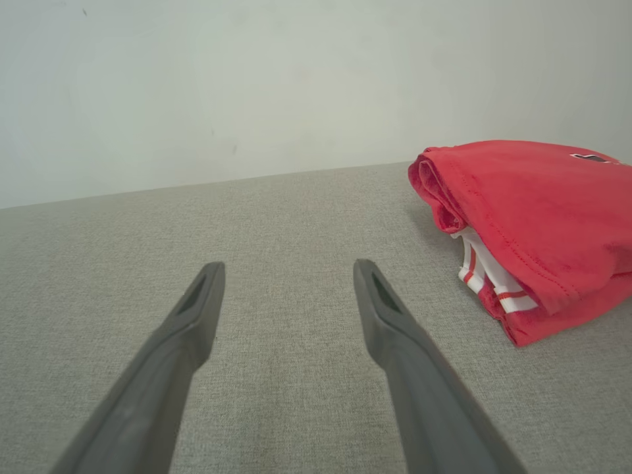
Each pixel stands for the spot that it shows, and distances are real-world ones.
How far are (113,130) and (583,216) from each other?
678 millimetres

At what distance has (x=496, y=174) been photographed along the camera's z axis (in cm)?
24.2

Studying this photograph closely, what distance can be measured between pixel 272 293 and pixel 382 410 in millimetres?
111

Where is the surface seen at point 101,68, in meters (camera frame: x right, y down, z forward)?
(-0.357, -0.280, 0.536)

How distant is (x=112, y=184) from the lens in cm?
63.1

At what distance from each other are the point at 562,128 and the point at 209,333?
30.12 inches

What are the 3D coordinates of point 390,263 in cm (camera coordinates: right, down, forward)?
(5.8, 2.1, 26.0)

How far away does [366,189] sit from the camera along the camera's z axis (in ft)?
1.265

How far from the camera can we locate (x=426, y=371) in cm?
7.1

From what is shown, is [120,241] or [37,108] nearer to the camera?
[120,241]

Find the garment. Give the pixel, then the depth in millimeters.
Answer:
(557,224), 207 millimeters

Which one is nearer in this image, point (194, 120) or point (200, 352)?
point (200, 352)

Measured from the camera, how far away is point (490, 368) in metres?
0.182

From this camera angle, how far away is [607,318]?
8.04 inches

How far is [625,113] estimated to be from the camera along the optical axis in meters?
0.622

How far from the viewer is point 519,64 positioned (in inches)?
22.59

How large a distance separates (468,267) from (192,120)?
53.4 cm
